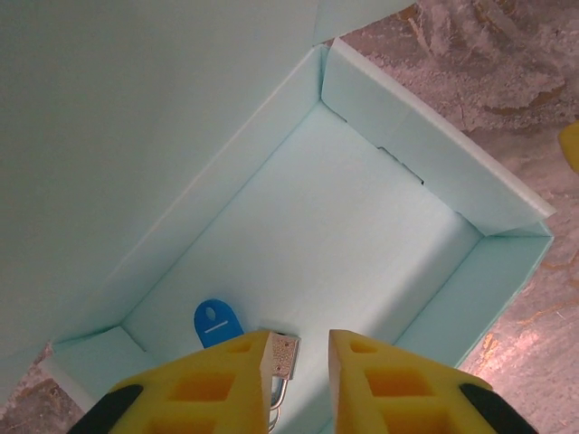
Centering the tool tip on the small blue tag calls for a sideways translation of 3.6 centimeters to the left.
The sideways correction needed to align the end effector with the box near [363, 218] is 3.0 centimeters to the right.
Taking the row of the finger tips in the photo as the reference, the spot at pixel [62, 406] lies below it.
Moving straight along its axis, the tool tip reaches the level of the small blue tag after 5.1 centimeters.
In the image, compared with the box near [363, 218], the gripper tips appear lower.
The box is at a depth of 16.4 centimeters.
